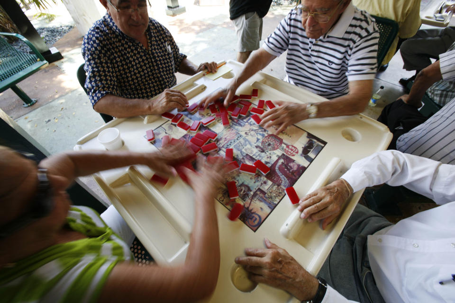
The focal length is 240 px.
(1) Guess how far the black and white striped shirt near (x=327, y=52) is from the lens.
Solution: 110.8 cm.
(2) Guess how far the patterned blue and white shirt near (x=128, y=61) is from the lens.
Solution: 112.0 cm.
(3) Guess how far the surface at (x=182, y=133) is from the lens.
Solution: 98.6 cm.
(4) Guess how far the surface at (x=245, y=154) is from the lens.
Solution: 90.2 cm.
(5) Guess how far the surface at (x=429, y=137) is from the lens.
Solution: 100.3 cm.
